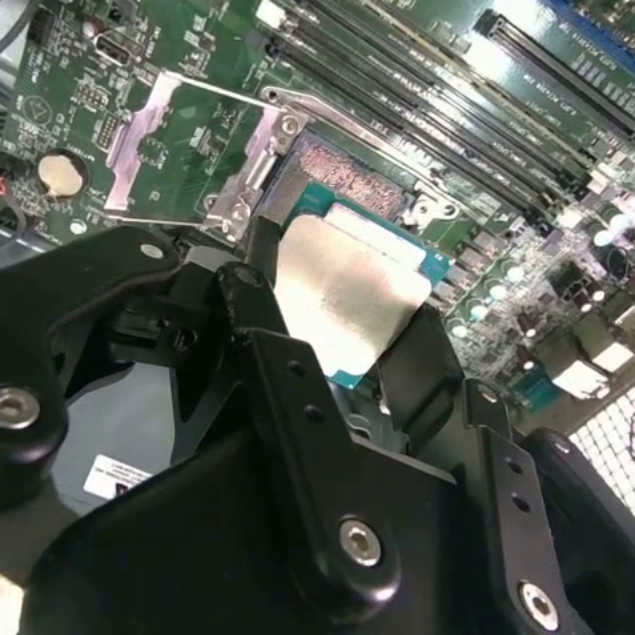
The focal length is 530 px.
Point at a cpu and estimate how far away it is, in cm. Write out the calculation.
Pixel: (346, 296)
Opposite edges: (280, 245), (403, 327)
Size in the image = sqrt((403 - 280)**2 + (327 - 245)**2) = 148 px
Physical size ~ 4.2 cm
Depth = focal length * physical size / size in the image = 530 * 4.2 / 148 = 15.0 cm
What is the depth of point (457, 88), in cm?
21.3
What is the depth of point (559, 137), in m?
0.222
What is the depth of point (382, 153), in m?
0.230
